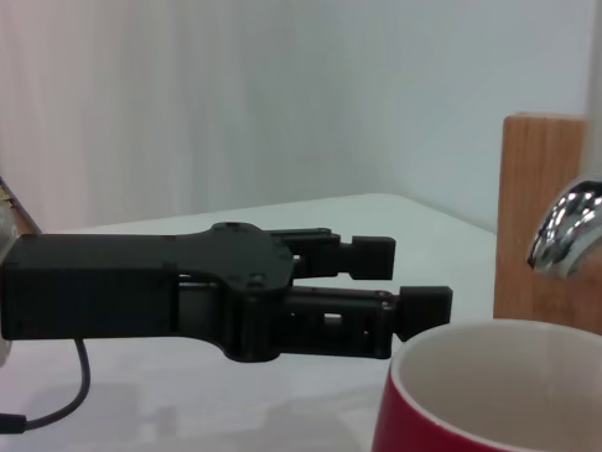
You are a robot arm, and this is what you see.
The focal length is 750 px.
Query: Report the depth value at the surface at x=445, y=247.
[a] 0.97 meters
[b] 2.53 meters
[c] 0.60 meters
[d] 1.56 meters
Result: [c]
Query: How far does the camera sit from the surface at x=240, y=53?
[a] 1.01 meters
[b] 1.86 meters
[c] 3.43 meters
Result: [a]
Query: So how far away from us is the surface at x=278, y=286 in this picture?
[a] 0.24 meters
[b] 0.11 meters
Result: [a]
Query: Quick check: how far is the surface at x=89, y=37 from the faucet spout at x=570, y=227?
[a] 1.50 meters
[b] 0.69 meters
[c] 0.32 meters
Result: [a]
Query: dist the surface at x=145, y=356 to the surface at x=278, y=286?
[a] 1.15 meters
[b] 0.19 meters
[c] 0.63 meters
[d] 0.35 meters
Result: [b]
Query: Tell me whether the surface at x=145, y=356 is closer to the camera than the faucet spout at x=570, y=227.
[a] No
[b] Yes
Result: [a]
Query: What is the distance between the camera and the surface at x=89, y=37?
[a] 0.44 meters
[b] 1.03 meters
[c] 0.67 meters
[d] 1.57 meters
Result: [d]
